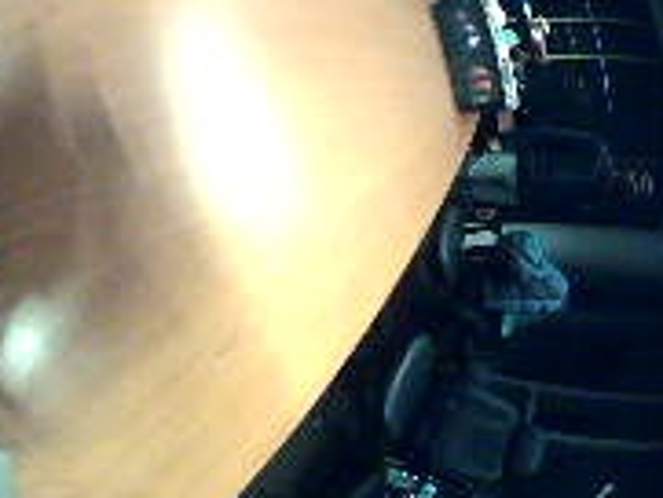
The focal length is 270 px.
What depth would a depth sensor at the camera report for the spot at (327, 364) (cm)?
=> Depth: 25.9cm.
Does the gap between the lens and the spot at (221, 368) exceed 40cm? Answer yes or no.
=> no
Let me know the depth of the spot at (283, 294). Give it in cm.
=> 20.6cm from the camera.
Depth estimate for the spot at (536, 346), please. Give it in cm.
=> About 225.3cm from the camera.
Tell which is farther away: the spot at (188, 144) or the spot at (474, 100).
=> Probably the spot at (474, 100).
